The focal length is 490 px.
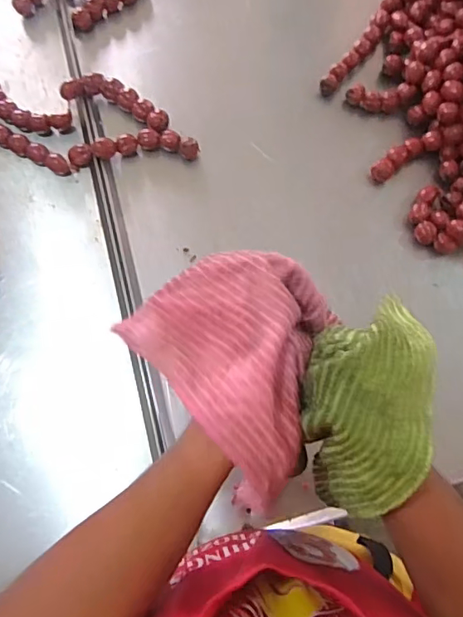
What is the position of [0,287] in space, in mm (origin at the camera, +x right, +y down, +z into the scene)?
(-367, -34, 776)

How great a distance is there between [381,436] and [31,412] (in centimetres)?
55.7

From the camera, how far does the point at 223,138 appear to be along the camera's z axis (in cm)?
87.0

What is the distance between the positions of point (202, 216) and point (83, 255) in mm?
207

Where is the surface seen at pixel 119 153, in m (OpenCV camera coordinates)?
(-0.195, -0.272, 0.852)

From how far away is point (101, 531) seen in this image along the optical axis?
0.38 metres

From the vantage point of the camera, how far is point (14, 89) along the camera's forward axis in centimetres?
89.5

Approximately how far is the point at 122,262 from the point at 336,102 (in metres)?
0.50

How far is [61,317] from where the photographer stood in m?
0.76

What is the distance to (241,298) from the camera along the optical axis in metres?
0.36

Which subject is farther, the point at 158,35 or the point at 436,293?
the point at 158,35

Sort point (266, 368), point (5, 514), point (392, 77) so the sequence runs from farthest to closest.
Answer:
point (392, 77)
point (5, 514)
point (266, 368)

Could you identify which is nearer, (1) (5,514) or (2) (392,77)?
(1) (5,514)

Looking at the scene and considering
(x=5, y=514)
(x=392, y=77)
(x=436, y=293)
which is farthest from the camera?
(x=392, y=77)

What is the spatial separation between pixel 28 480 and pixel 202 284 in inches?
19.11

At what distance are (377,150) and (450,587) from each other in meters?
0.72

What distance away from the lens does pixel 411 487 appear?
34.1 centimetres

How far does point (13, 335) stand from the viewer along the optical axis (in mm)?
754

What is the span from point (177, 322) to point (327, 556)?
25.3 centimetres

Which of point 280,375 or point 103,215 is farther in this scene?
point 103,215

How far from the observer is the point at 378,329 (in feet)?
1.12

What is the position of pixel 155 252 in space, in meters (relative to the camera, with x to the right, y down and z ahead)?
(-0.123, -0.092, 0.793)

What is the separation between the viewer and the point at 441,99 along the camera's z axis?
2.697 ft
